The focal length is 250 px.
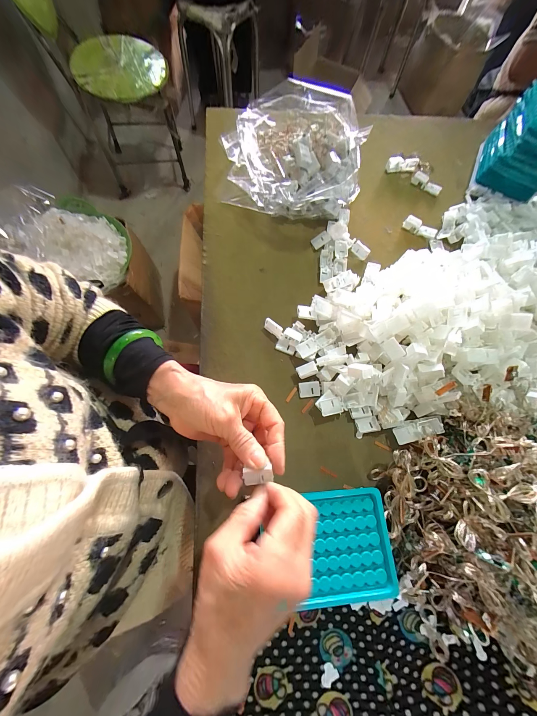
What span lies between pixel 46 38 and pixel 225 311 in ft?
4.29

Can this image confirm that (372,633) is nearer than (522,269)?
Yes

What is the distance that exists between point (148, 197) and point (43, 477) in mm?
1545

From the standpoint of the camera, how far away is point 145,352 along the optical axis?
26.6cm

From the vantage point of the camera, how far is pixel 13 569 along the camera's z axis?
11.0cm

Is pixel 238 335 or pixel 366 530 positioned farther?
pixel 238 335

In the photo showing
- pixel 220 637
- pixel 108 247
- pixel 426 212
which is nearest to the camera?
pixel 220 637

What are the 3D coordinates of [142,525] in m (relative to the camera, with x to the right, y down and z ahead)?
(-0.141, 0.187, 0.275)

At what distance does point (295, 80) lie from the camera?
382 millimetres

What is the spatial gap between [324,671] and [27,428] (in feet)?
1.11

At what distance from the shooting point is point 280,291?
371mm

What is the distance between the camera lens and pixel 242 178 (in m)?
0.41

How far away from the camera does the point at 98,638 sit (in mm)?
268

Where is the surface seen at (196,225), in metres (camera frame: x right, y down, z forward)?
(-0.281, -0.512, 0.955)

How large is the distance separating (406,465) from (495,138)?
61.2 centimetres

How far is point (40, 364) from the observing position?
194 millimetres

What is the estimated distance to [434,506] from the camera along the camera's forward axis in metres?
0.27

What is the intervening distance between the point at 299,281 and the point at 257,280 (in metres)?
0.07

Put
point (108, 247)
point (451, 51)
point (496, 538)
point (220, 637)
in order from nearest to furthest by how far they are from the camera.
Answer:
point (220, 637), point (496, 538), point (108, 247), point (451, 51)

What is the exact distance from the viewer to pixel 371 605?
253mm

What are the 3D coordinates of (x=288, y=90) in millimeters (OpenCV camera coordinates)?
(32, -431, 397)

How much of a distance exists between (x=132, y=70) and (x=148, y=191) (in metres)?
0.42

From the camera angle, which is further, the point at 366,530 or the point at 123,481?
the point at 366,530
